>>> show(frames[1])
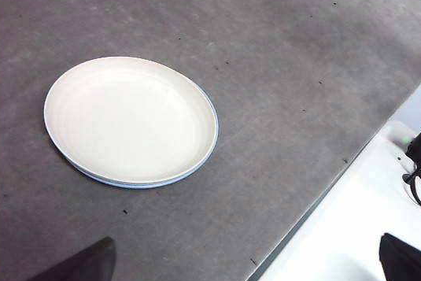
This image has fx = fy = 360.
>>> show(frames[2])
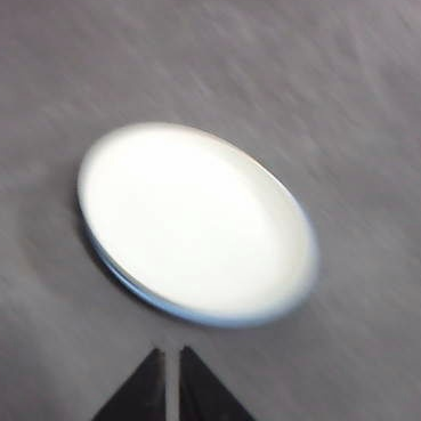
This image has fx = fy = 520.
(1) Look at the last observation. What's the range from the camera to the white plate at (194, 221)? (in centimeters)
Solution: 47.6 centimeters
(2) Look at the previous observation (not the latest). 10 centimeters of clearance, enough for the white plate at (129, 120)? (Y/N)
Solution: N
